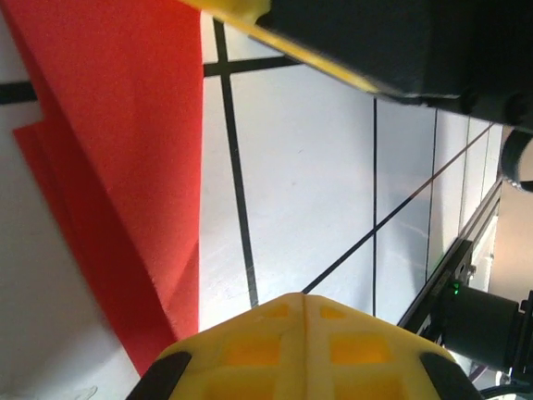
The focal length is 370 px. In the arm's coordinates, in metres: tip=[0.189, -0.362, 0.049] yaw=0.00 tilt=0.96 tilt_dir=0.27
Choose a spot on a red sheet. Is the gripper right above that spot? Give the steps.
Red sheet: pixel (109, 47)
Where the gripper would land: (204, 272)
Gap right in the picture: about -0.022 m
Gap up in the picture: about 0.065 m
Picture right, in the arm's axes = (cos(yaw), sin(yaw)) = (cos(0.00), sin(0.00)) = (1.000, 0.000)
Picture up, in the arm's axes = (-sin(yaw), cos(yaw)) = (0.000, 1.000)
Move = gap right * picture right + gap up * picture up = -0.022 * (1.000, 0.000) + 0.065 * (0.000, 1.000) = (-0.022, 0.065) m
Target = tip + move = (0.189, -0.362) + (-0.022, 0.065) = (0.167, -0.297) m
Length of the move = sqrt((-0.022)^2 + 0.065^2) = 0.069 m
Lined up (within 0.02 m)? 0.069 >= 0.02, so no
